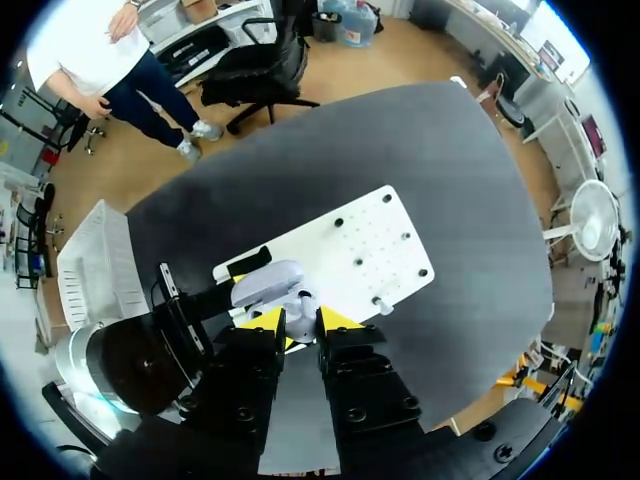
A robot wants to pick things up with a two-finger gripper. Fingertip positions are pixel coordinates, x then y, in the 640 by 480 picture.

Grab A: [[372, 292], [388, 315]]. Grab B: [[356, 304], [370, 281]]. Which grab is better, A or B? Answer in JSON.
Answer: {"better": "A", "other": "misses"}

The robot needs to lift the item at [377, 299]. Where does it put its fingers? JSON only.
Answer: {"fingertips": [[371, 315], [387, 294]]}

